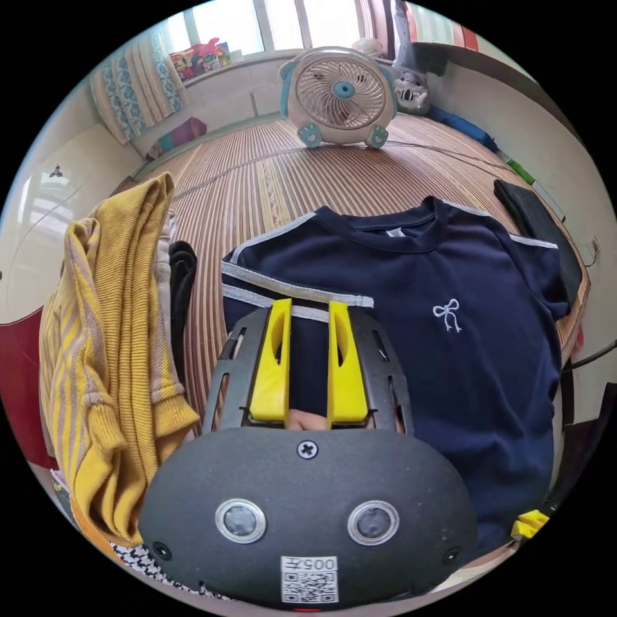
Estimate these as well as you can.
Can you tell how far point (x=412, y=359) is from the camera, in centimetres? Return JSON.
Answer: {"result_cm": 15}
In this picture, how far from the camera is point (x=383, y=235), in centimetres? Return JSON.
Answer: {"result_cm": 20}
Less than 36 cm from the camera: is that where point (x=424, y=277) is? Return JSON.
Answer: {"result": true}
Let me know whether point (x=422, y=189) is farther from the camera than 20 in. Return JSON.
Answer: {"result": false}
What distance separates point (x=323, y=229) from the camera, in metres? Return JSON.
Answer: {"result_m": 0.20}
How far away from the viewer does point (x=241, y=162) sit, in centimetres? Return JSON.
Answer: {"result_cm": 35}
